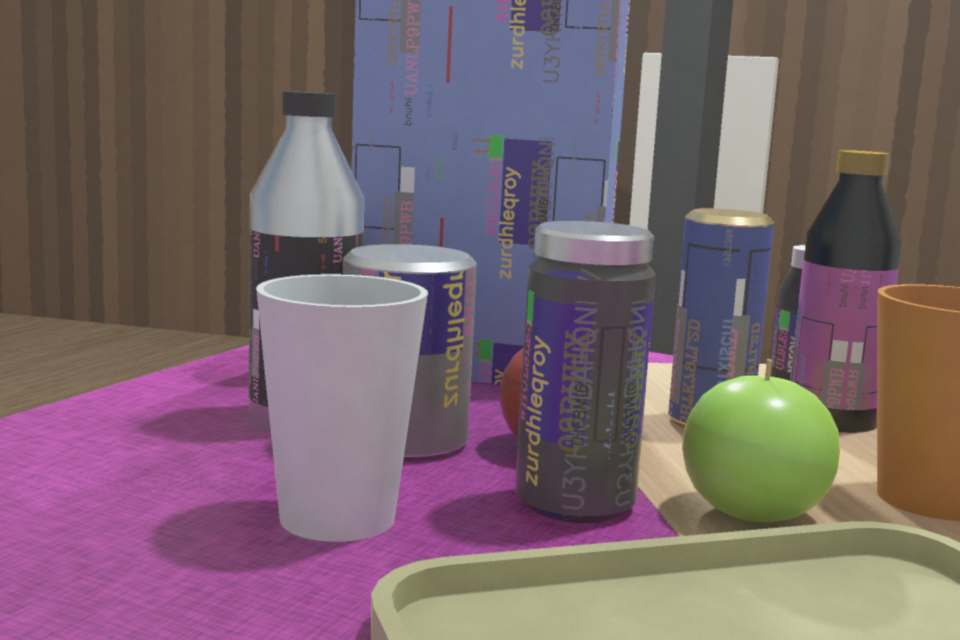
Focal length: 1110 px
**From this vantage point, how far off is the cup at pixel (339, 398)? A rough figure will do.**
That's 48 cm.

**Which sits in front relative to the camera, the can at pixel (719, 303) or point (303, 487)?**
The closer one is point (303, 487).

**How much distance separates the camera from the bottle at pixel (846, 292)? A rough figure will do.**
It's roughly 68 cm from the lens.

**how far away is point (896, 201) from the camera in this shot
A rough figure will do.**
Maybe 366 cm.

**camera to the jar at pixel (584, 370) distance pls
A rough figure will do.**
About 51 cm.

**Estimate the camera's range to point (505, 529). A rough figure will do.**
52 cm.

